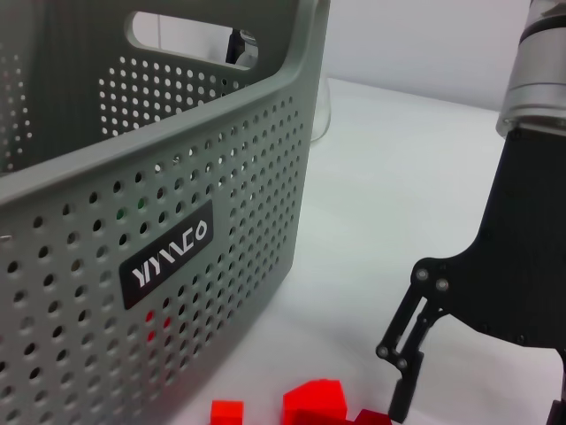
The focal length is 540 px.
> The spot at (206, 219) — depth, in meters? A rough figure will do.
0.23 m
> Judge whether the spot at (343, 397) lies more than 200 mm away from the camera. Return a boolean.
true
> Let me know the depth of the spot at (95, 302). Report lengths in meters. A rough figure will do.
0.19 m
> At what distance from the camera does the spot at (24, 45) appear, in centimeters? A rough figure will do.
40 cm
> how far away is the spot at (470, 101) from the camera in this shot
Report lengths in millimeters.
838 mm
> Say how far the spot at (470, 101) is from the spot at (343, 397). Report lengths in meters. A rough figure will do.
0.68 m
